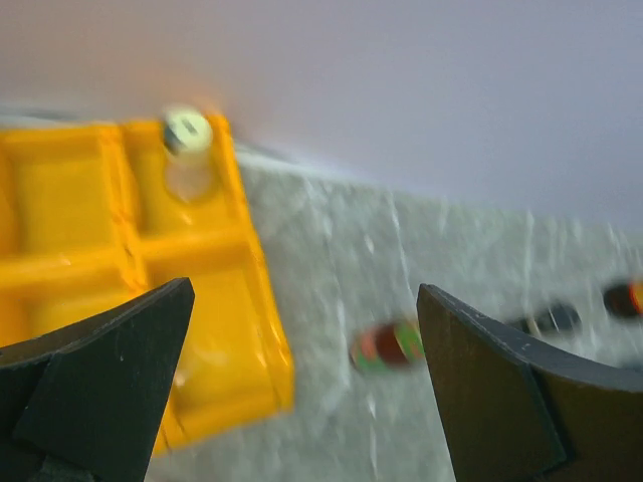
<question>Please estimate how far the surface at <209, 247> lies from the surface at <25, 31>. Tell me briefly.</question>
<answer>About 0.262 m, straight-line.</answer>
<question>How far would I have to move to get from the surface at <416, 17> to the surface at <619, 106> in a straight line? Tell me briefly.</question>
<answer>Estimated: 0.247 m.</answer>
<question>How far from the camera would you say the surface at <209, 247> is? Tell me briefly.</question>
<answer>Approximately 0.386 m.</answer>
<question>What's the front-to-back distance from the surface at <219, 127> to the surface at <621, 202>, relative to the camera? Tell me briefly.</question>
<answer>Around 0.138 m deeper.</answer>
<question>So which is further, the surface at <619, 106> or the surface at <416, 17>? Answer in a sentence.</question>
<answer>The surface at <619, 106> is the more distant one.</answer>
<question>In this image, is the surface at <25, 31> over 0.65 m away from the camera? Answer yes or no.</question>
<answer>No</answer>
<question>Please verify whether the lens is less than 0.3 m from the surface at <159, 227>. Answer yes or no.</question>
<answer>No</answer>
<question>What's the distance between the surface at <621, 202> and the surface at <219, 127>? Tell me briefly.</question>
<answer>Looks like 0.585 m.</answer>
